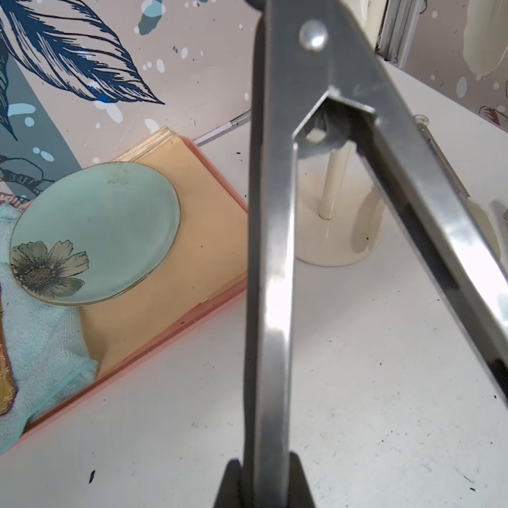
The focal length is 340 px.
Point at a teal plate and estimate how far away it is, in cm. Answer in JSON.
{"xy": [95, 233], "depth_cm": 40.9}
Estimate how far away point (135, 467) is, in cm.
29.3
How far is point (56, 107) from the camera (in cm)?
41.6
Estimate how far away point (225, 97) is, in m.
0.538
